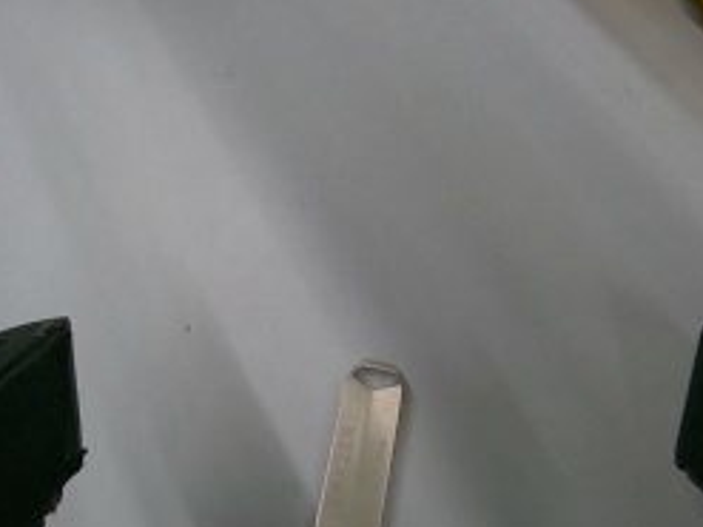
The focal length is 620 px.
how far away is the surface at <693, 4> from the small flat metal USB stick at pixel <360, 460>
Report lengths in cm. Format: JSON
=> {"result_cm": 15.9}
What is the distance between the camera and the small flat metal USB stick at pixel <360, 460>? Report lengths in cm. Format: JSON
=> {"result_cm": 12.2}
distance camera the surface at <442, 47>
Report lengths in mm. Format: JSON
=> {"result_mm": 176}
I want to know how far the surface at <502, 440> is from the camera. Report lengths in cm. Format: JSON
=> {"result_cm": 12.6}
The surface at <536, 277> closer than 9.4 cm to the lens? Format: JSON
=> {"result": false}
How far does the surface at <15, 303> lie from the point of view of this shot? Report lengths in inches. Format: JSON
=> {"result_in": 5.5}
